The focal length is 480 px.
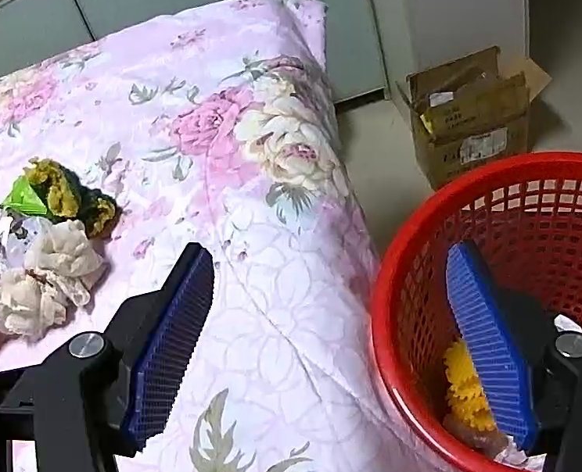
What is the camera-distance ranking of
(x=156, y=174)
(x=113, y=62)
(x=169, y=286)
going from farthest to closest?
(x=113, y=62), (x=156, y=174), (x=169, y=286)

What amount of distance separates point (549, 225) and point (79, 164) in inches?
14.69

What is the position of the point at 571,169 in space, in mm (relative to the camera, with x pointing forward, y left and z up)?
(265, -176, 36)

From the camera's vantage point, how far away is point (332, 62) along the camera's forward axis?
1.297 m

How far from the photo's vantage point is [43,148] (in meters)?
0.423

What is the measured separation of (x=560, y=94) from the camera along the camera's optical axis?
4.007ft

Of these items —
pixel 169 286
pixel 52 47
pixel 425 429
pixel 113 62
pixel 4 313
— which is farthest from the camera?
pixel 52 47

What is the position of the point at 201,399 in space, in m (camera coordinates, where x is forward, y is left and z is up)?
(0.217, 0.043, -0.079)

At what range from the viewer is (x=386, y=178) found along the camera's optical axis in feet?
3.997

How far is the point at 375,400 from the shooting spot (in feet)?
0.683

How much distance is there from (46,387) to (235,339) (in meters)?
0.165

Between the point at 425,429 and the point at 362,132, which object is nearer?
the point at 425,429

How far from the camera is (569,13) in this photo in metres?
1.470

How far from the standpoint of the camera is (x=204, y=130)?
1.181 ft

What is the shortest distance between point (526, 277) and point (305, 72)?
0.859 feet

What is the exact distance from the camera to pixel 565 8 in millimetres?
1503

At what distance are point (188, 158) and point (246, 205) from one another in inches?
2.92

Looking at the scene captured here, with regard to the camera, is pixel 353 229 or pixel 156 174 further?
pixel 156 174

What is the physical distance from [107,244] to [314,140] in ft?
0.534

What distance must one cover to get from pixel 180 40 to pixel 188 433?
16.87 inches

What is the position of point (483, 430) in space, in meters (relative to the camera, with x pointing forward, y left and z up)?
(0.279, -0.119, -0.132)

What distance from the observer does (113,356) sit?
83 mm

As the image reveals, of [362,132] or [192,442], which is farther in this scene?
[362,132]
